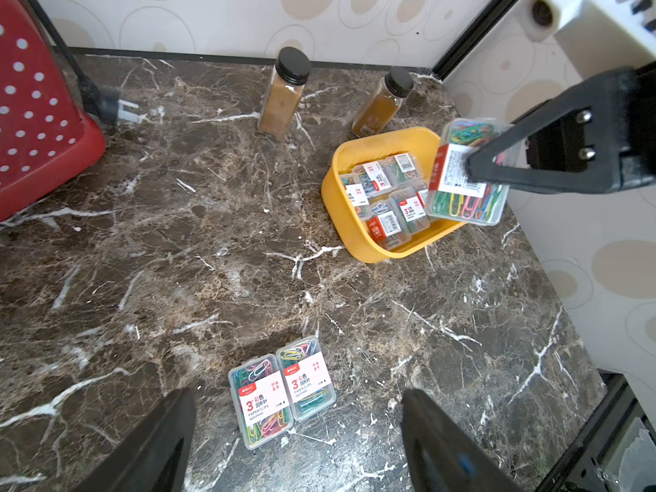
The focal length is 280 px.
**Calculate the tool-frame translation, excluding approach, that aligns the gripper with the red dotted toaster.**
Left 223 millimeters, up 58 millimeters.

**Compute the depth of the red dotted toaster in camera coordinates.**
About 231 millimeters.

